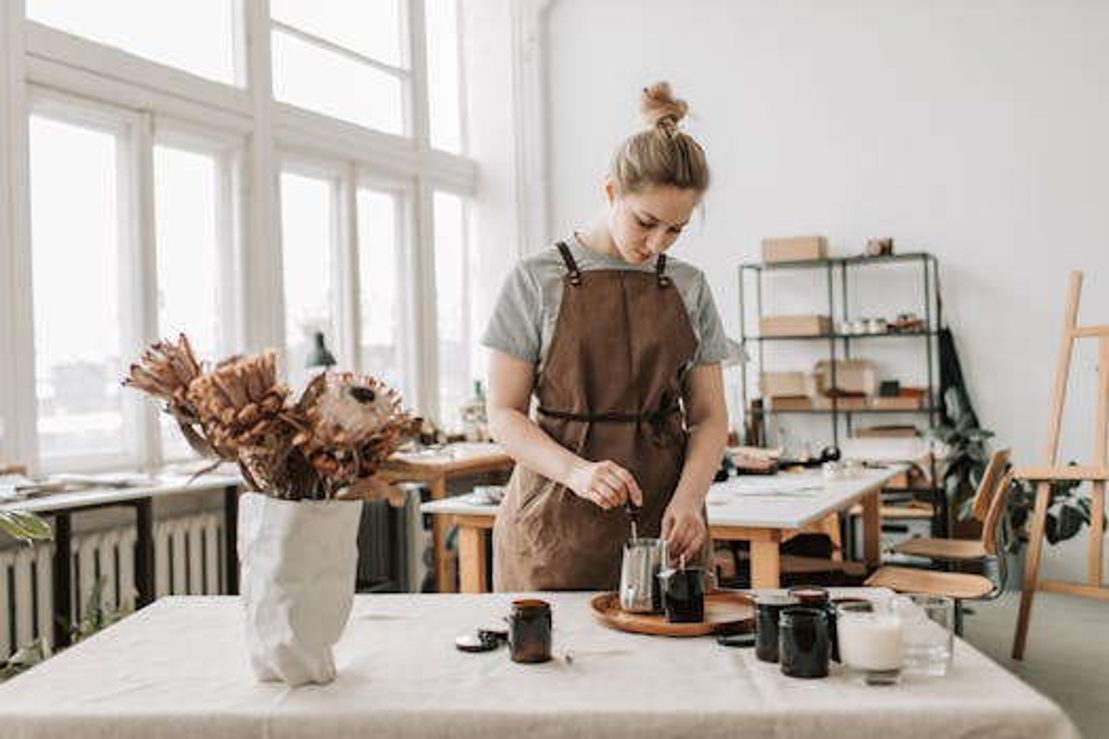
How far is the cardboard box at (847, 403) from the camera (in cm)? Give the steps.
Endpoints: (813, 402), (869, 403)
Real span: about 32.0 cm
Span in pixels = sqrt((869 - 813)^2 + (403 - 402)^2) = 56 px
Focal length: about 1140 px
Depth = focal length * real span / span in pixels = 1140 * 32.0 / 56 = 651.4 cm
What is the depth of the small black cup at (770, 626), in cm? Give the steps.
Endpoints: (786, 591), (762, 661)
Real span: about 9.7 cm
Span in pixels = sqrt((786 - 762)^2 + (661 - 591)^2) = 74 px
Depth = focal length * real span / span in pixels = 1140 * 9.7 / 74 = 149.4 cm
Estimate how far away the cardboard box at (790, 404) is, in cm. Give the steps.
Endpoints: (768, 404), (811, 403)
Real span: about 25.1 cm
Span in pixels = sqrt((811 - 768)^2 + (404 - 403)^2) = 43 px
Depth = focal length * real span / span in pixels = 1140 * 25.1 / 43 = 665.4 cm
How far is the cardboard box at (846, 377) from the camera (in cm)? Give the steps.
Endpoints: (814, 377), (880, 377)
Real span: about 37.6 cm
Span in pixels = 880 - 814 = 66 px
Depth = focal length * real span / span in pixels = 1140 * 37.6 / 66 = 649.5 cm
